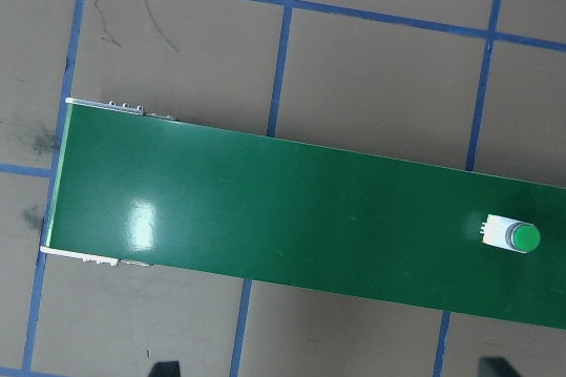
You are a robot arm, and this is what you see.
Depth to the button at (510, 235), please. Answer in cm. 47.2 cm.
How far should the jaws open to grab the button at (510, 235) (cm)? 3.0 cm.
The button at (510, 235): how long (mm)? 61 mm.
